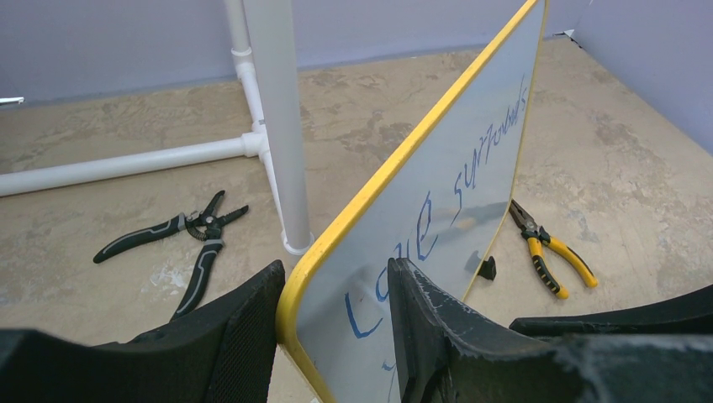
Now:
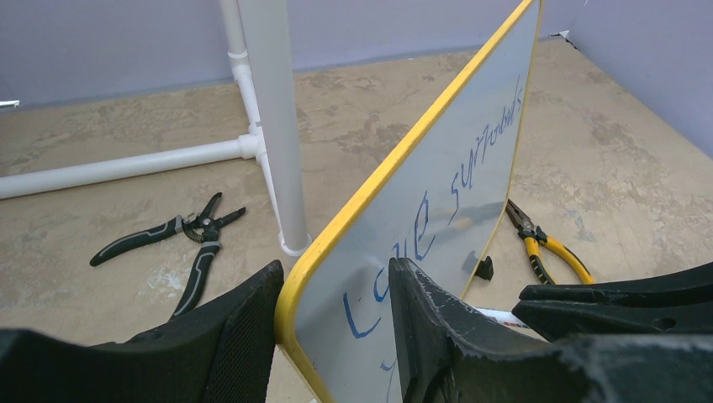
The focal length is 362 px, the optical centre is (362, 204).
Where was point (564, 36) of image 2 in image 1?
[569, 35]
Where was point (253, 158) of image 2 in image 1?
[256, 156]
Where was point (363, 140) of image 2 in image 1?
[366, 139]
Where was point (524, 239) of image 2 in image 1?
[527, 240]
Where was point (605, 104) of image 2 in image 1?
[610, 104]
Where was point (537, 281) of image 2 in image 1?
[540, 282]
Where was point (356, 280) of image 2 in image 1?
[357, 280]
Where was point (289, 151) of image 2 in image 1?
[293, 150]
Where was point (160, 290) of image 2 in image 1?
[162, 288]
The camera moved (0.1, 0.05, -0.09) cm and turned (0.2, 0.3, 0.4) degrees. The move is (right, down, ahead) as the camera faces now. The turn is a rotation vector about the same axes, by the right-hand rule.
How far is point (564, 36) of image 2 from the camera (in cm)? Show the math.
Same point in image 1: (569, 35)
Lens distortion: small
With the camera's turn undone = (569, 35) rotated by (-0.2, -0.3, -0.4) degrees = (565, 36)
Shift in x = 565 - 564 = 1 px, too small to triangulate
Depth by eye ≈ 88.8 cm
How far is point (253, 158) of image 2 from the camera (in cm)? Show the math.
Same point in image 1: (256, 156)
Lens distortion: small
With the camera's turn undone = (256, 156) rotated by (-0.2, -0.3, -0.4) degrees = (254, 158)
Shift in x = 254 - 253 = 1 px, too small to triangulate
Depth by eye ≈ 51.9 cm
